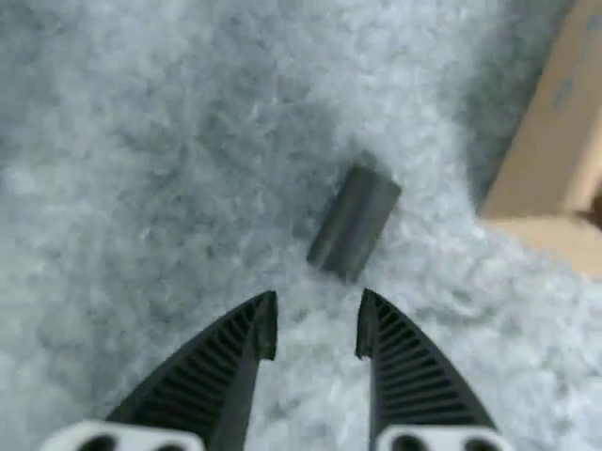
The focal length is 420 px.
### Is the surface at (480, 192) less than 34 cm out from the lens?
Yep.

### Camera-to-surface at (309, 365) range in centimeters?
Roughly 14.0 cm.

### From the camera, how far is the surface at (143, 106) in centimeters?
Roughly 14.5 cm.

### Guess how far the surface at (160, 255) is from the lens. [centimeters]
Roughly 14.3 cm.

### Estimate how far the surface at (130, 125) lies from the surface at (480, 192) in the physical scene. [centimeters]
Roughly 12.1 cm.

